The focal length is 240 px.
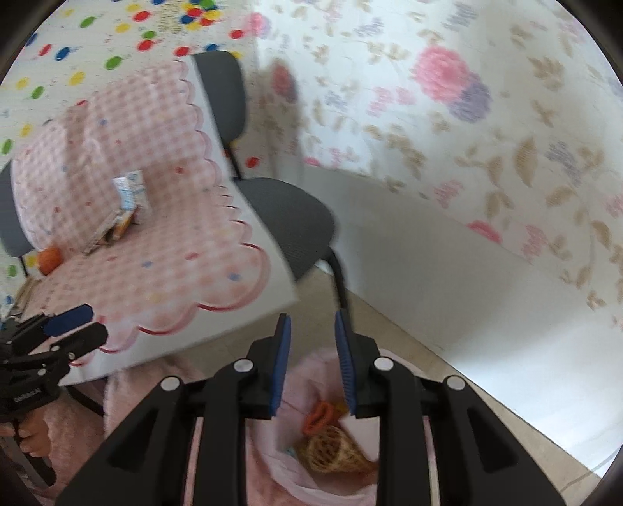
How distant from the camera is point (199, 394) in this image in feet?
0.207

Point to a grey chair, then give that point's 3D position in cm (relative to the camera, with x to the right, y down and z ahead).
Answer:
(288, 218), at (-2.9, -5.9, 31.4)

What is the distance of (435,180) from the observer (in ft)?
1.292

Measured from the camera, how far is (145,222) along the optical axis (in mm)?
402

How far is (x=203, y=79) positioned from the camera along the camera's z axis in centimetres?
37.7

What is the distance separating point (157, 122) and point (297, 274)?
18.09 inches

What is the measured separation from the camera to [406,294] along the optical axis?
2.013 feet

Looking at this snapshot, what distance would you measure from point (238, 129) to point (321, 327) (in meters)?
0.612

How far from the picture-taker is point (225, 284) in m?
0.238

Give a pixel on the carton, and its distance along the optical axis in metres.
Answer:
(131, 187), 0.355 metres

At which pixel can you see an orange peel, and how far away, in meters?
(321, 417), 0.373 meters

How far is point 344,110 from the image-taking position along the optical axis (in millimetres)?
476

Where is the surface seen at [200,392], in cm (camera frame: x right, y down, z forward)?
(-3.7, 4.3, 6.6)

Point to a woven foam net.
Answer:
(335,452)

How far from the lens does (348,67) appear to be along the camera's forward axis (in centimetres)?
39.6

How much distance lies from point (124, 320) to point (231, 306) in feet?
0.433

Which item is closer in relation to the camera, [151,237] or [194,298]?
[194,298]

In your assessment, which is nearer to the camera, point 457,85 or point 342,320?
point 342,320

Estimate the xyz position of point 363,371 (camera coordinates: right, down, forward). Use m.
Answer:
(0.019, 0.039, 0.078)

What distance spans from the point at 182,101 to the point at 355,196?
486 millimetres

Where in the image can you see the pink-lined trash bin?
(280, 479)

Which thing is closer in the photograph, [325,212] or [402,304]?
[325,212]
